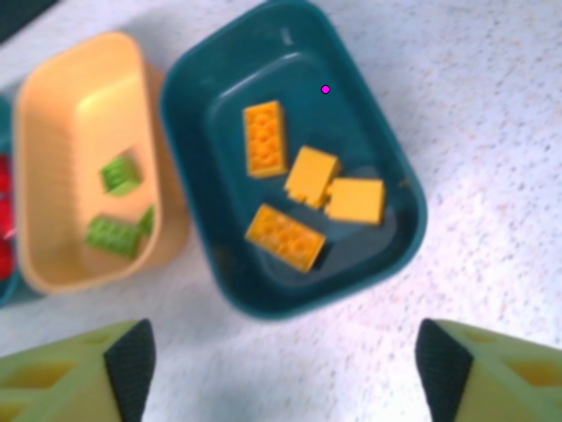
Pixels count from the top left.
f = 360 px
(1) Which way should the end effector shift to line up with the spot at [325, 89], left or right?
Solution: Right, as far as I can tell.
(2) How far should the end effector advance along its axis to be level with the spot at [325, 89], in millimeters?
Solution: That'd be 283 mm.
